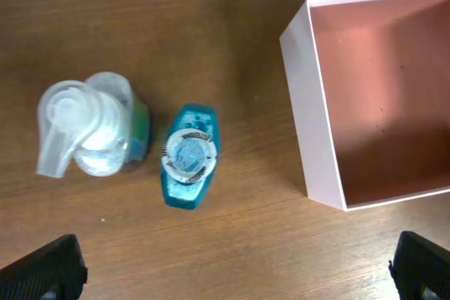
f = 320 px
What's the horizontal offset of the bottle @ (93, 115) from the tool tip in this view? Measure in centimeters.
Left: 8.7cm
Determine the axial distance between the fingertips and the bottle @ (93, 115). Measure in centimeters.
10.6cm
